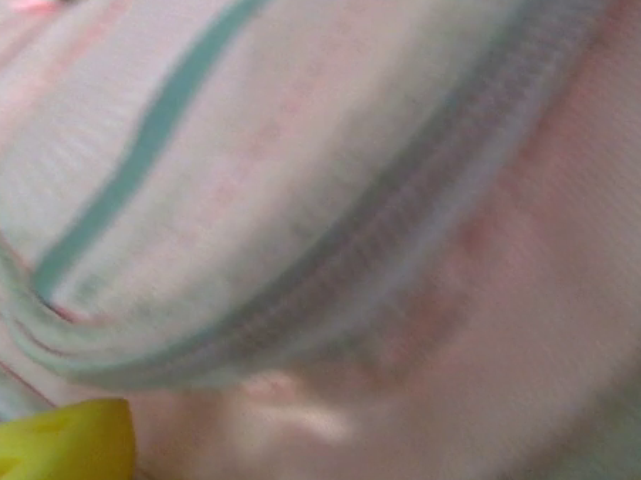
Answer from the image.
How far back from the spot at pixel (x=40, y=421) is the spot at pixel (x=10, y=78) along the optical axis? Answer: About 0.11 meters further away.
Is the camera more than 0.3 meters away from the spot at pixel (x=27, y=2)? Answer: Nope
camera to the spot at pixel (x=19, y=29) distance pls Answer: It's roughly 0.20 meters from the lens.
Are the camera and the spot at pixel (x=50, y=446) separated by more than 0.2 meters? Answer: Nope
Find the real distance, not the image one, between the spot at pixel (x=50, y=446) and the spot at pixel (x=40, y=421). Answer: Close to 0.01 meters.
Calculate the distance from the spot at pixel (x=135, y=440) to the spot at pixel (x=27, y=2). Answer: Around 0.19 meters.
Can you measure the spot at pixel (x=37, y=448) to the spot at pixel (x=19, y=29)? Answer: Best guess: 0.18 meters.
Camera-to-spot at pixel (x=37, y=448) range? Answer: It's roughly 0.08 meters from the lens.
